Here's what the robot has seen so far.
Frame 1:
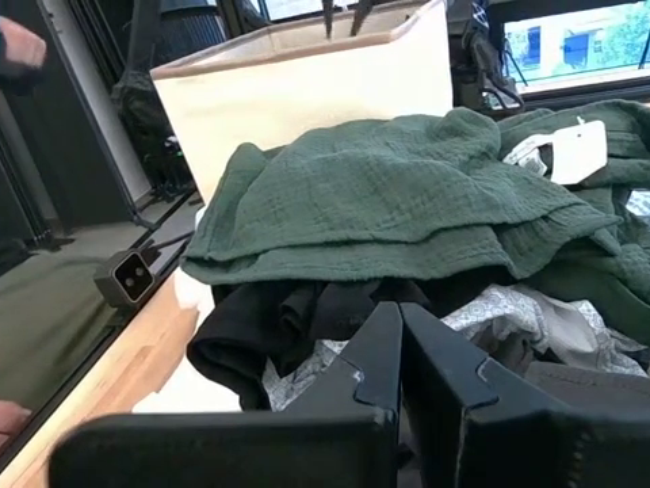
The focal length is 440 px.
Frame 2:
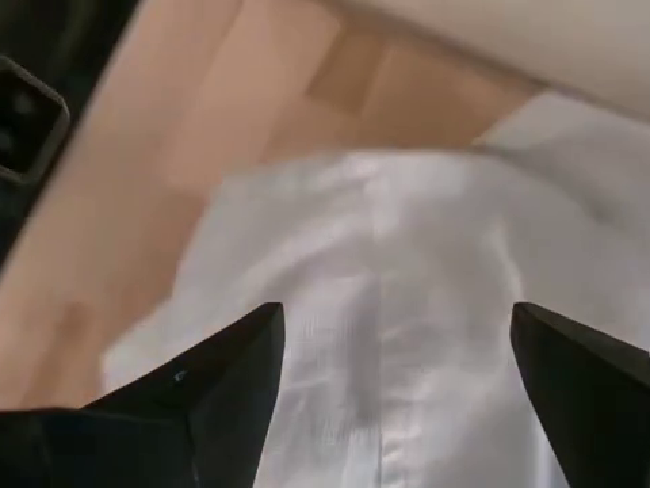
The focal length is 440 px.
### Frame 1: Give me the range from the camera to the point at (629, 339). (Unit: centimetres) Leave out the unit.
21.8

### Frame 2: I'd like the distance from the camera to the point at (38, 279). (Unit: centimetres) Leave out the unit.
22.9

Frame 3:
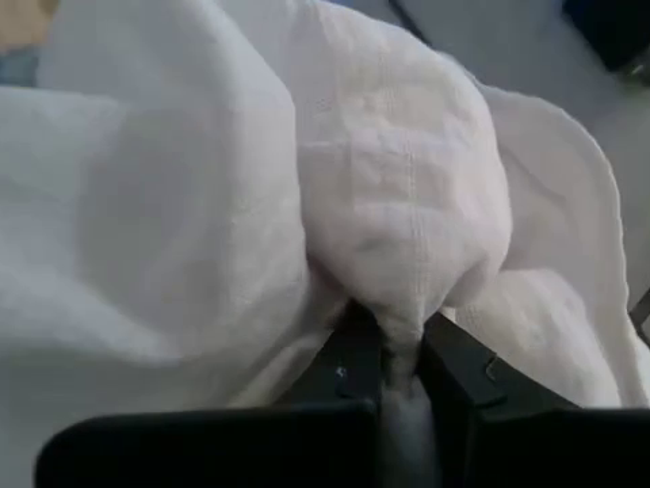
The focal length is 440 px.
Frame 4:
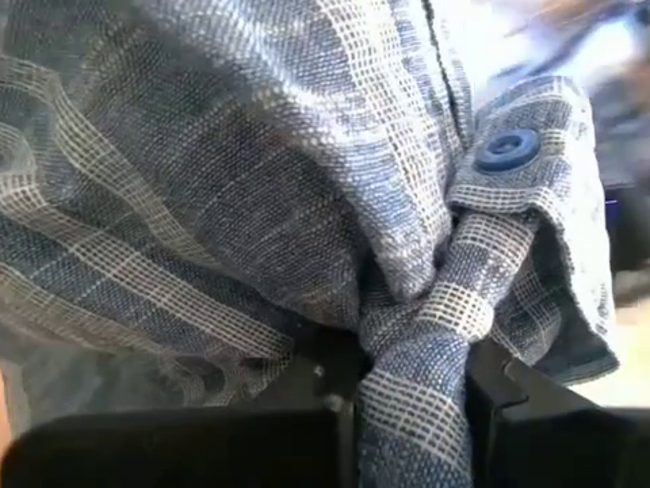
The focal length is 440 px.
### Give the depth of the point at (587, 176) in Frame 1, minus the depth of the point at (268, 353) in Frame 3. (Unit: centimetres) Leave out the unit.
16.0

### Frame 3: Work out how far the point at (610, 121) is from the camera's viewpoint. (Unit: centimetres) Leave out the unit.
201.5

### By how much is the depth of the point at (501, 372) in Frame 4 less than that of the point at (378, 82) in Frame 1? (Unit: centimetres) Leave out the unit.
36.4

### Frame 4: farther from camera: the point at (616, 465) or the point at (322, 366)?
point at (322, 366)

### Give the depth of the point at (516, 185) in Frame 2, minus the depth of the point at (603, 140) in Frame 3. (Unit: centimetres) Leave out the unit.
-174.2

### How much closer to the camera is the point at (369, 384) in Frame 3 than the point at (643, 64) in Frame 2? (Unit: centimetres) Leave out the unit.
12.4

